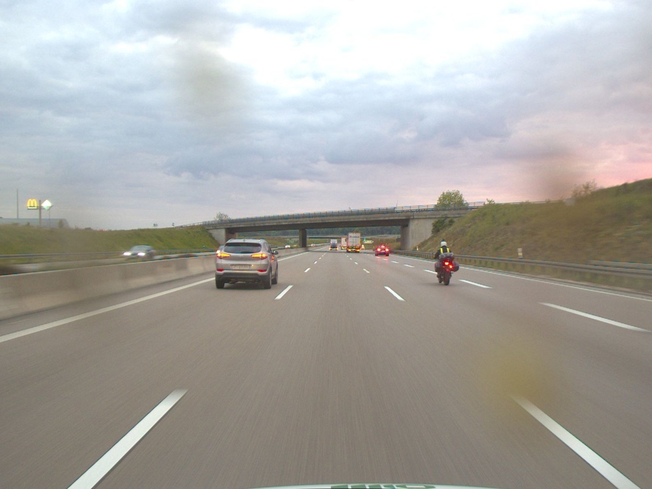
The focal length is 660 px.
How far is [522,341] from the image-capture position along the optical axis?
10945mm

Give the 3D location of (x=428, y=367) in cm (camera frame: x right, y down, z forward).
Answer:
(135, 154, 862)

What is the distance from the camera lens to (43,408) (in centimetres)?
649

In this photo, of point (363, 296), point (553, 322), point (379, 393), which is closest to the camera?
point (379, 393)

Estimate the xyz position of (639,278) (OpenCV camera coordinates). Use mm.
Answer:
(11808, 1212, 24396)

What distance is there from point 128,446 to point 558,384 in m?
4.79

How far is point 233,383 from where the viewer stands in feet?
25.0

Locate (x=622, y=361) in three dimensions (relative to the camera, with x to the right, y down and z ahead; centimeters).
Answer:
(418, 157, 917)

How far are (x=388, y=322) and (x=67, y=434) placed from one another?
871 cm

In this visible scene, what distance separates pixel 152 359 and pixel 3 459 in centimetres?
429

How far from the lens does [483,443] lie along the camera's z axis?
5.32 meters

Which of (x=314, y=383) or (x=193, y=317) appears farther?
(x=193, y=317)

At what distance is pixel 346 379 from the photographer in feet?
25.6

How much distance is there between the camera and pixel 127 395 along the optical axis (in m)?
7.00

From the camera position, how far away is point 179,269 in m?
28.0

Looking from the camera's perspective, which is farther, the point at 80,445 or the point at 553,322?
the point at 553,322

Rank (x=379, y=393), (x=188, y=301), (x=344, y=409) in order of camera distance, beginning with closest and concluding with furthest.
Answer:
(x=344, y=409) < (x=379, y=393) < (x=188, y=301)

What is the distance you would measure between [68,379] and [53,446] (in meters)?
2.75

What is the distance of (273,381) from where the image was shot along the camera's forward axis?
780 cm

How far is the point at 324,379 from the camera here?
7.85 metres

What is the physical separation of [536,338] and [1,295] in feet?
33.1

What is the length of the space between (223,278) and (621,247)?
24735 millimetres

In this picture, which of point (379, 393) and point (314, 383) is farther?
point (314, 383)
